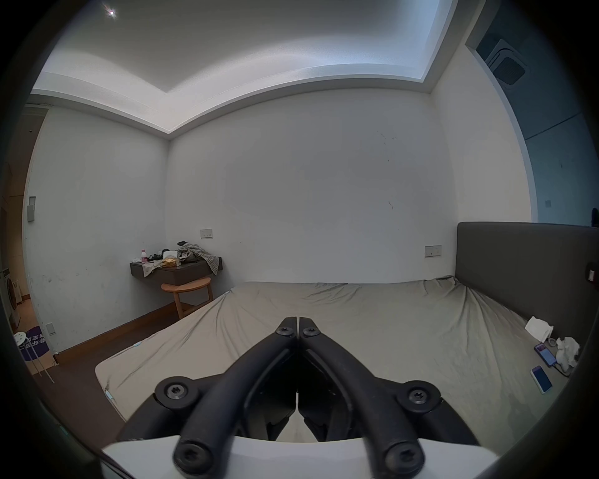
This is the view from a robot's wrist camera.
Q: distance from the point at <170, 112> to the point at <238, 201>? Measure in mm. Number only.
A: 1671
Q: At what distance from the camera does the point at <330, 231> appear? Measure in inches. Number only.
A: 57.1
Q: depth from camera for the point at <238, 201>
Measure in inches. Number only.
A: 63.8
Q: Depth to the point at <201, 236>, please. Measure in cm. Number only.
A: 176.1
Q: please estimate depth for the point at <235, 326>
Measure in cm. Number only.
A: 83.4
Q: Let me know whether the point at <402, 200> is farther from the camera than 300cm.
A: No
